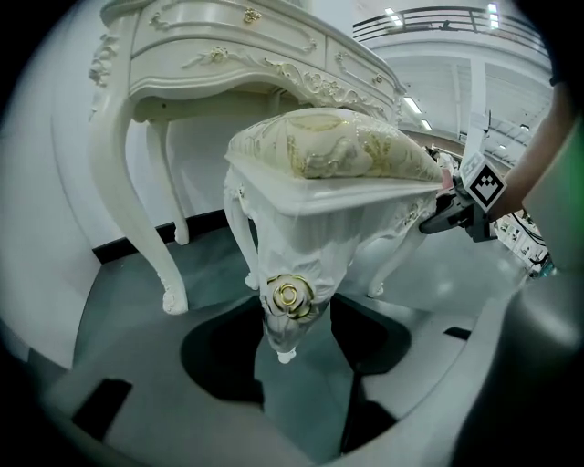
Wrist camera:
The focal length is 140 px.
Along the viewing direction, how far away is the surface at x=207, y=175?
Around 12.3 inches.
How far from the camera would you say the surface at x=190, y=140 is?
Around 9.6 inches.
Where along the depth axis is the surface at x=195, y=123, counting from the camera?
Around 9.0 inches.
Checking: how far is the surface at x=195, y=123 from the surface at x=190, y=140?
Around 1.7 inches.
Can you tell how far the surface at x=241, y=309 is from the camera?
Around 2.5 inches.
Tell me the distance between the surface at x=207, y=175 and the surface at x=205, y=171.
Around 0.4 inches.
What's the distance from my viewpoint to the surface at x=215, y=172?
Around 12.7 inches.
